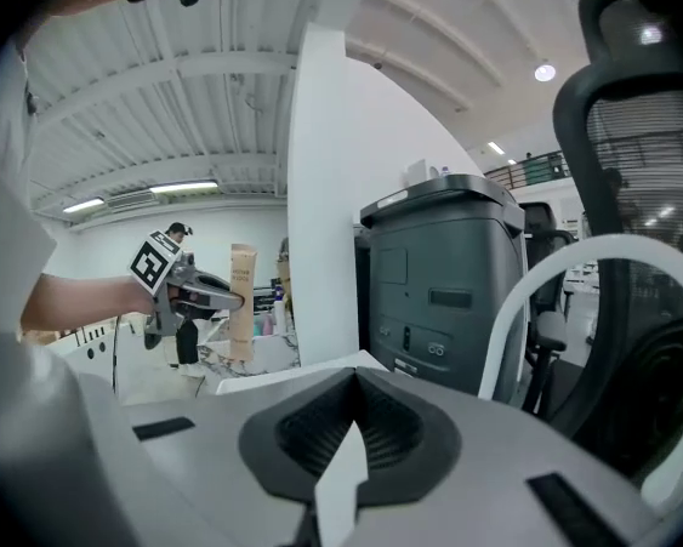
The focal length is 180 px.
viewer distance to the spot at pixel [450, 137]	211.7 cm
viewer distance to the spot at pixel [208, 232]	350.0 cm
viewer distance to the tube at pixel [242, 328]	30.7 cm
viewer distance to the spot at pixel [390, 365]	65.0 cm
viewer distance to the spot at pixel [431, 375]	48.8 cm
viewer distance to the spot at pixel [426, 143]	183.4 cm
